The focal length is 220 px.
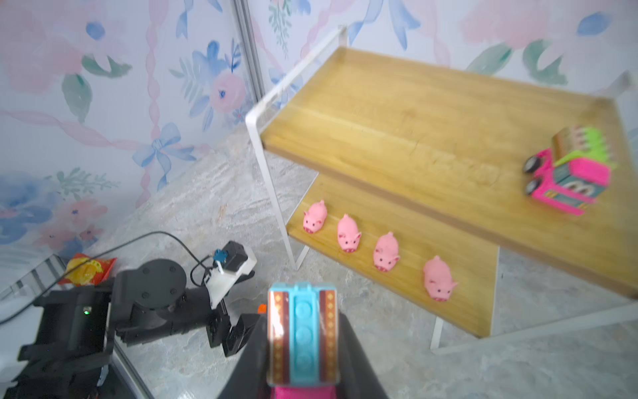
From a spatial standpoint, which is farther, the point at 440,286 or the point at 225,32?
the point at 225,32

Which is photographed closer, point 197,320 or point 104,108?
point 197,320

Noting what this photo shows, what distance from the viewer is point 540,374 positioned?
369 mm

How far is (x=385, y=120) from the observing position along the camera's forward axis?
8.70 inches

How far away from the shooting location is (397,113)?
0.225 metres

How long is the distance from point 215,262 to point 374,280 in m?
0.230

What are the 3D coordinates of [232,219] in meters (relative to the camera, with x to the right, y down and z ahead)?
(-0.176, 0.050, 0.567)

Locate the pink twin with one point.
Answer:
(569,177)

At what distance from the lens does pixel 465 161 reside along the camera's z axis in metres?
0.186

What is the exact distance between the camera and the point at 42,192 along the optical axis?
474mm

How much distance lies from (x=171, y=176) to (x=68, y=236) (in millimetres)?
274

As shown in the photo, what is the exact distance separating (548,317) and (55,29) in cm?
100.7

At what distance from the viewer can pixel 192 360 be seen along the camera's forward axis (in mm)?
408

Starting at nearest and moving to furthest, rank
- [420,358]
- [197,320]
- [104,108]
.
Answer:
1. [197,320]
2. [420,358]
3. [104,108]

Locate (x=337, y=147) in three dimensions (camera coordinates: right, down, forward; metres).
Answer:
(0.032, -0.043, 0.203)

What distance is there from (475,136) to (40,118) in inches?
27.35

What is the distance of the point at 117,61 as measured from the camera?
18.87 inches

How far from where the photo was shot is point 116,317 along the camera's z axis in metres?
0.243
